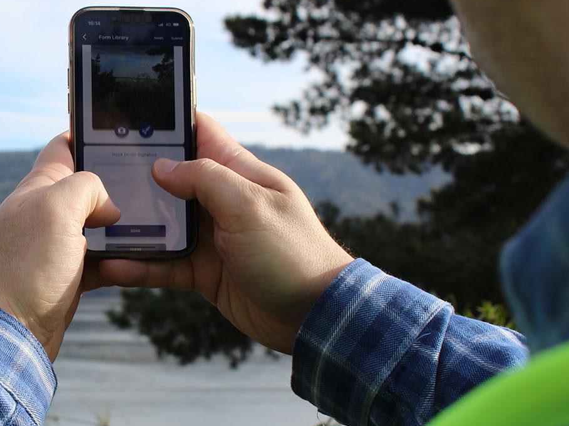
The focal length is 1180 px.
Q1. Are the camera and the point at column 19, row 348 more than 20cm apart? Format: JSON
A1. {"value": true}

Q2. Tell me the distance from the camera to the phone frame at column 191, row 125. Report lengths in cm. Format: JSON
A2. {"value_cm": 70.0}

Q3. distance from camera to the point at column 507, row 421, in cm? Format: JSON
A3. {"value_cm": 29.6}

